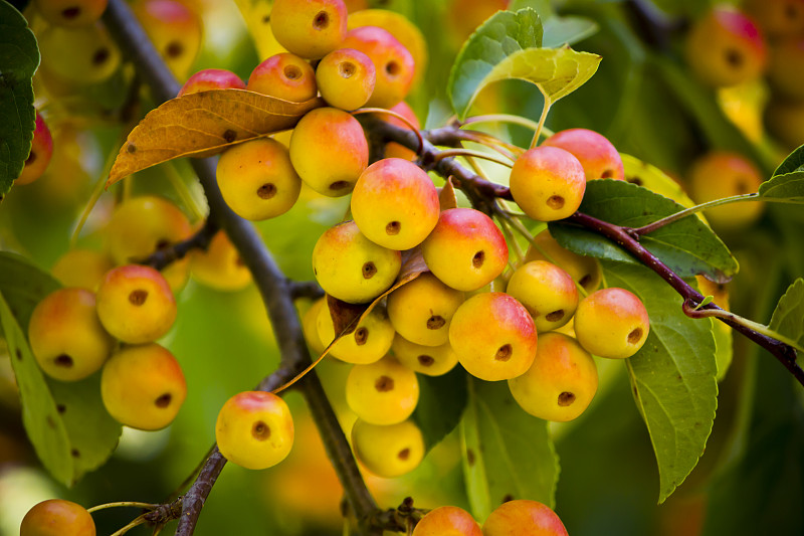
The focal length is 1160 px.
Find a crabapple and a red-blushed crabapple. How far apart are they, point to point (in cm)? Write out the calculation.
Crabapple: pixel (493, 336), depth ≈ 25.9 cm
Red-blushed crabapple: pixel (395, 203), depth ≈ 25.5 cm
Offset across the image ≈ 3.7 cm
Depth offset = 25.9 − 25.5 = 0.4 cm
Distance = √(offset across the image² + depth offset²) = √(3.7² + 0.4²) = 3.7 cm
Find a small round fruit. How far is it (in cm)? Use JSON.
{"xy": [68, 335], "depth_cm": 30.1}
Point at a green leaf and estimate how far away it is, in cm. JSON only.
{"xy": [671, 376], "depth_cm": 28.1}
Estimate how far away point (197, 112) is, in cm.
26.7
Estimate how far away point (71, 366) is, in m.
0.307
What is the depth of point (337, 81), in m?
0.274
